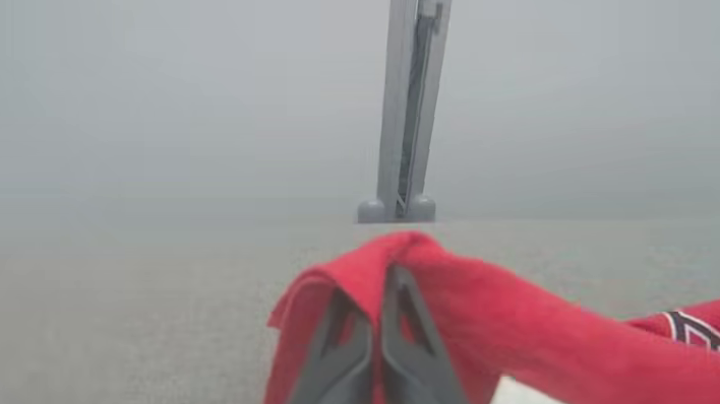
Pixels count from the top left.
Question: camera to the spot at pixel (x=163, y=108) distance pls
Round it.
Answer: Around 25 inches

Question: I want to know how far the spot at pixel (x=225, y=127) is from the camera. Round it.
Answer: Around 26 inches

Question: Verify: the spot at pixel (x=458, y=329) has smaller depth from the camera than the spot at pixel (x=8, y=138). True or false?
Answer: True

Question: Can you see whether the spot at pixel (x=239, y=110) or the spot at pixel (x=589, y=248) is farther from the camera?
Answer: The spot at pixel (x=239, y=110)

Question: I'd like the distance from the camera to the spot at pixel (x=638, y=367). Round it.
Answer: Around 5 inches

Question: Give me the direct distance from the spot at pixel (x=225, y=127) to the spot at pixel (x=163, y=108). Round it.
Answer: Around 3 inches

